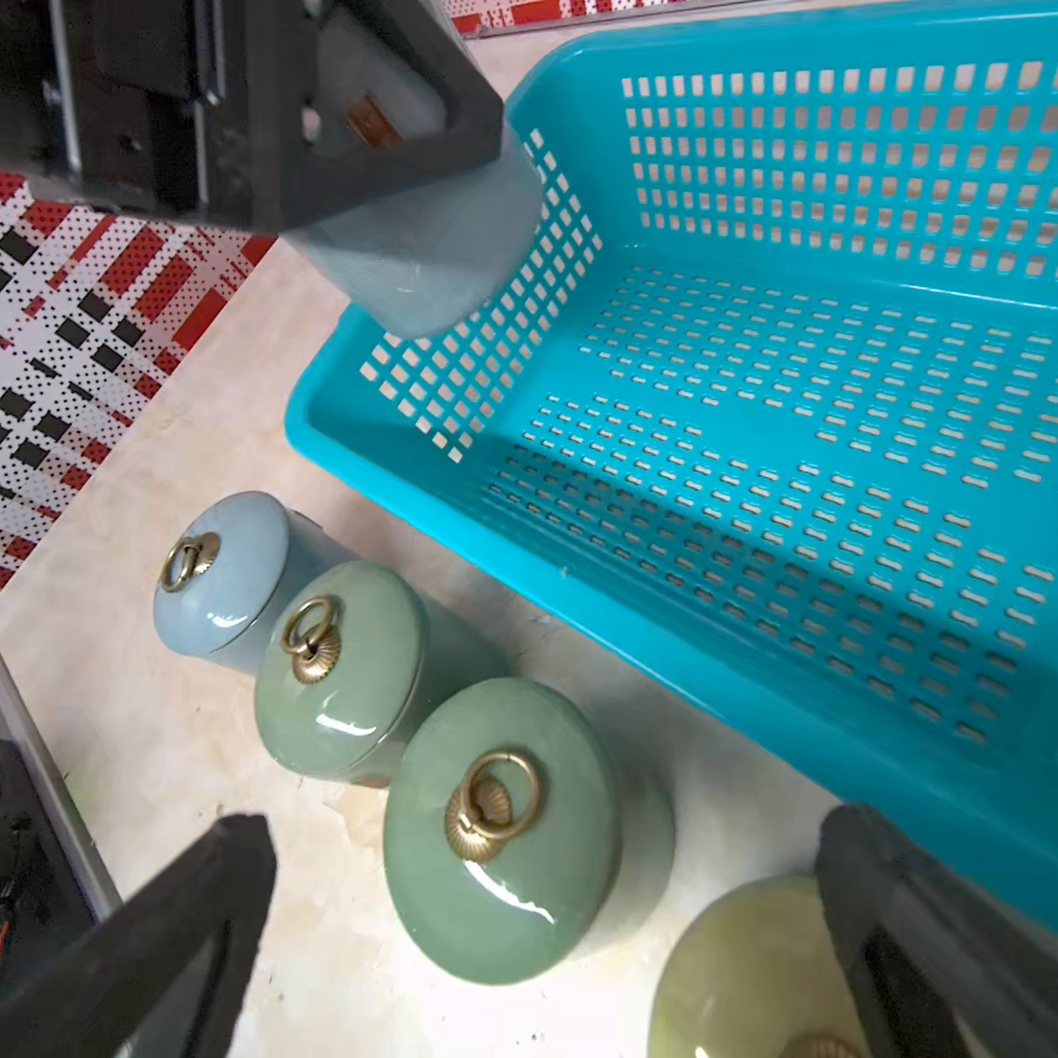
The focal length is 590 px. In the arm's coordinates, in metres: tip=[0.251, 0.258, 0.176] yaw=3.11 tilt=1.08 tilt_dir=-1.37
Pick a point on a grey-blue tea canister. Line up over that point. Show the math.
Grey-blue tea canister: at (429, 249)
Spot straight below the gripper: (710, 901)
Offset right in the picture ≈ -0.031 m
Offset up in the picture ≈ 0.149 m
Picture right, in the arm's axes = (cos(yaw), sin(yaw)) = (cos(3.11), sin(3.11)) = (-1.000, 0.032)
Picture up, in the arm's axes = (-sin(yaw), cos(yaw)) = (-0.032, -1.000)
Move = offset right × picture right + offset up × picture up = -0.031 × (-1.000, 0.032) + 0.149 × (-0.032, -1.000) = (0.026, -0.150) m
Target = tip + move = (0.251, 0.258) + (0.026, -0.150) = (0.277, 0.108) m
Distance to move = √(0.026² + (-0.150)²) = 0.152 m
Lined up before moving (within 0.02 m)? 0.152 ≥ 0.02, so no
